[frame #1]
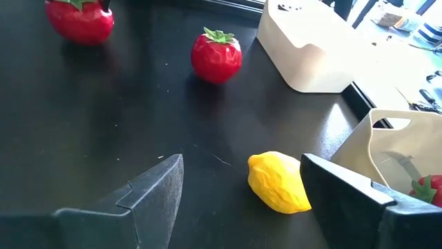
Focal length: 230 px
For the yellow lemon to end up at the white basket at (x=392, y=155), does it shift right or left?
Right.

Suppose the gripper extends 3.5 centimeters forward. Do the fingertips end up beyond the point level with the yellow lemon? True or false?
False.

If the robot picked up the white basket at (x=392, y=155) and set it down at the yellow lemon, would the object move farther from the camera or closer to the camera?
Closer.

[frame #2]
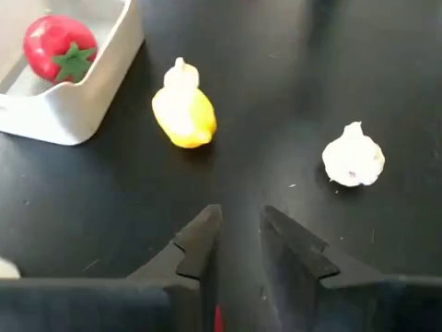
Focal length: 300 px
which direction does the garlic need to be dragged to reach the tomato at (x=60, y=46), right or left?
Left.

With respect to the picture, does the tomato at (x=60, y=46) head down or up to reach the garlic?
Down.

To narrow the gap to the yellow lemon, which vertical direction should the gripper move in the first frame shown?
Down.

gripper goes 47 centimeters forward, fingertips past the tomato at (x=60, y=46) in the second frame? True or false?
True.

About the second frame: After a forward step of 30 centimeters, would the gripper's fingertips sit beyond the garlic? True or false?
True.

